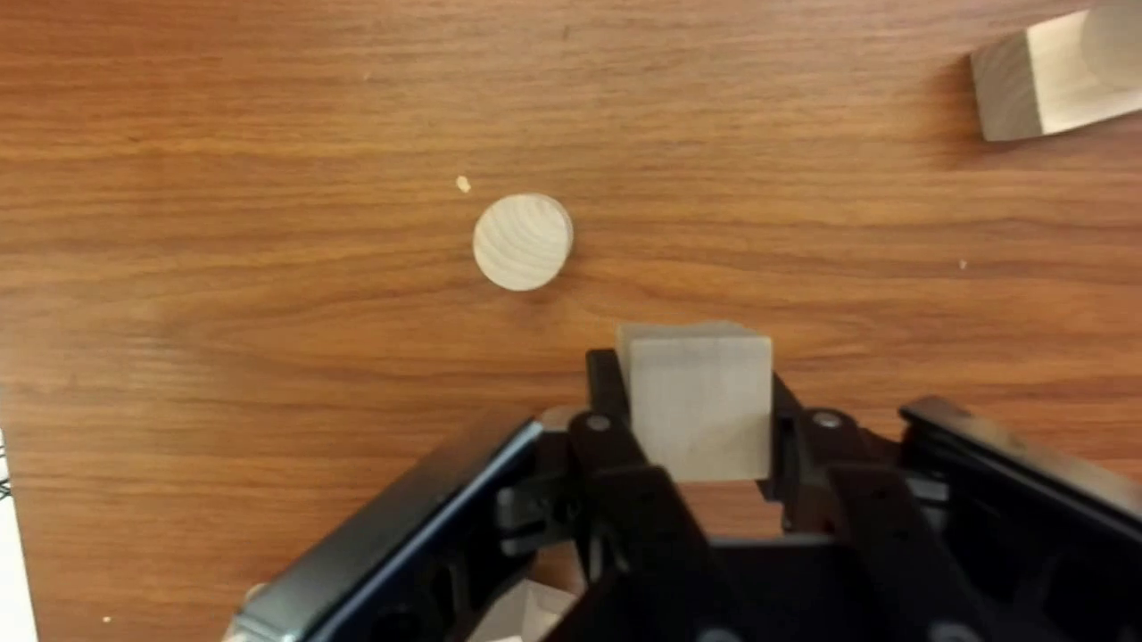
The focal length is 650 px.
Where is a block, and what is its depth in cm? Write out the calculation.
Location: (701, 407)
Endpoints: (629, 404), (771, 401)
Size in the image = sqrt((771 - 629)^2 + (404 - 401)^2) = 142 px
Physical size ≈ 3.1 cm
Distance from the camera = focal length * physical size / size in the image = 650 * 3.1 / 142 = 14.2 cm
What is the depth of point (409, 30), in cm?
22.6
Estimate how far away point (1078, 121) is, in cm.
18.6
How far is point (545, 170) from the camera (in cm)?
23.1
